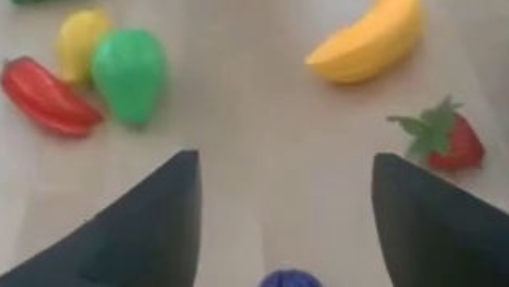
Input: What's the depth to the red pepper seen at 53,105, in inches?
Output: 13.8 inches
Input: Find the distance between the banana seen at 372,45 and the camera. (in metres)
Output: 0.329 metres
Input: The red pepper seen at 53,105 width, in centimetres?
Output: 3.1 centimetres
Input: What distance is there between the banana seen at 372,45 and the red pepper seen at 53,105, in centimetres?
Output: 21.0 centimetres
